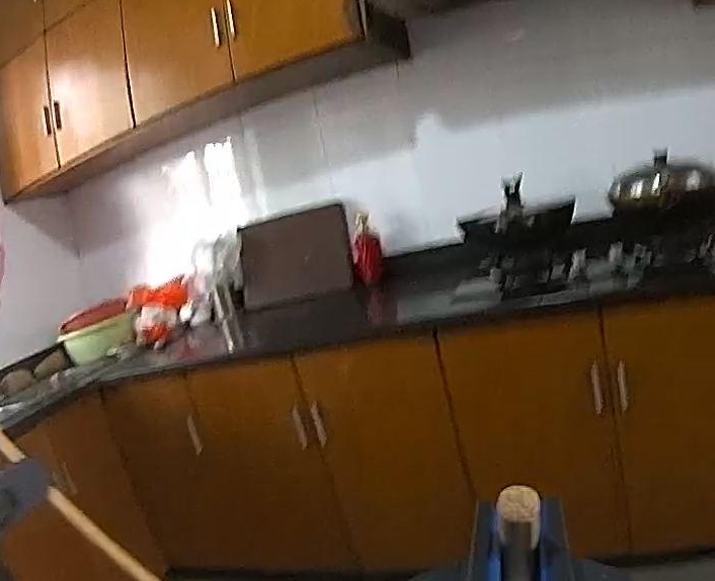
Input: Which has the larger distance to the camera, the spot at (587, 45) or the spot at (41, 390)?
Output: spot at (41, 390)
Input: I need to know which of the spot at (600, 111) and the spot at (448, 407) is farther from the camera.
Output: spot at (600, 111)
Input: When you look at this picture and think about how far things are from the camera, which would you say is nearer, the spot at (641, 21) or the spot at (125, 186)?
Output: spot at (641, 21)
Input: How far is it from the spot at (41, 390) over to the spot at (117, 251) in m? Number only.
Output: 0.74
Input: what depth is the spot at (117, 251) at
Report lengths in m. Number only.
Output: 2.50
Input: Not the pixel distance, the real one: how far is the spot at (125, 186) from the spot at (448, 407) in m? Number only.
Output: 1.69
